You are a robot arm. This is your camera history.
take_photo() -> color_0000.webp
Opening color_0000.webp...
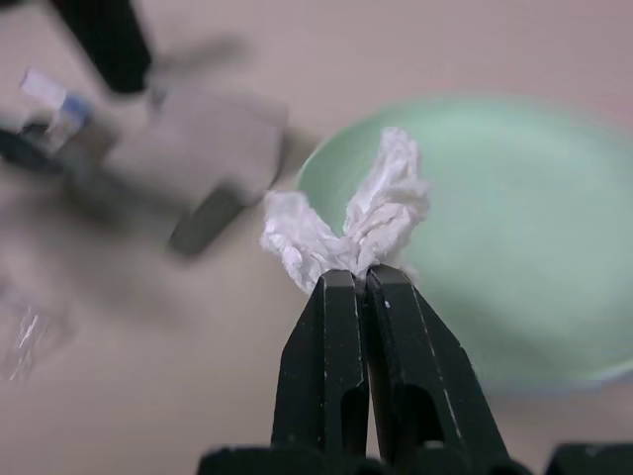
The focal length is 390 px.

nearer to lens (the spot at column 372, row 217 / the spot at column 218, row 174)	the spot at column 372, row 217
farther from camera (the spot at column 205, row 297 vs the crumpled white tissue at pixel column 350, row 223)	the spot at column 205, row 297
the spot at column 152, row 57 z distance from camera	34.5 centimetres
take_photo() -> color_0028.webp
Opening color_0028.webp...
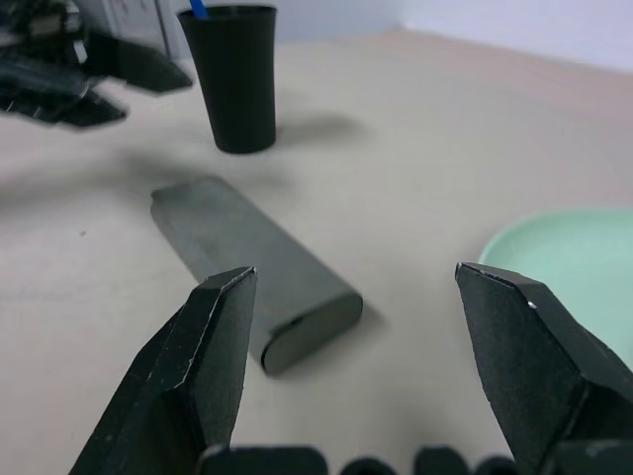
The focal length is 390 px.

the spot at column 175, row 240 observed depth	22.9 centimetres
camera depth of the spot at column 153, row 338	6.8 centimetres
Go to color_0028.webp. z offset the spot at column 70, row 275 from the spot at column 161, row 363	16.6 centimetres
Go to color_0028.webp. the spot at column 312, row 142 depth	36.2 centimetres
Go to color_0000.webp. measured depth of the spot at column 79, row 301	22.8 centimetres
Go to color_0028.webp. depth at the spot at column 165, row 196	24.3 centimetres
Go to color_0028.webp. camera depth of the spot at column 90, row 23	22.0 centimetres
